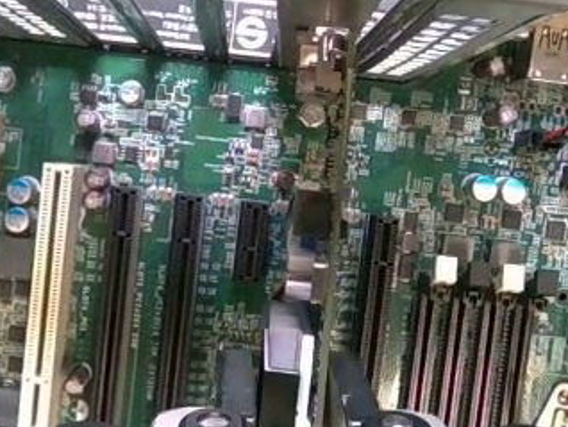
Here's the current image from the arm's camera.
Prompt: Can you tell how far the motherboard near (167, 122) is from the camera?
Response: 8.8 inches

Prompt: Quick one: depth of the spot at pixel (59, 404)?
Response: 8.8 inches

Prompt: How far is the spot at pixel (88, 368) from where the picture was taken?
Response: 8.9 inches

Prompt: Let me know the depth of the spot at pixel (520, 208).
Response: 9.1 inches

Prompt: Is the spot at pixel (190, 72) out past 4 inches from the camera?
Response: Yes

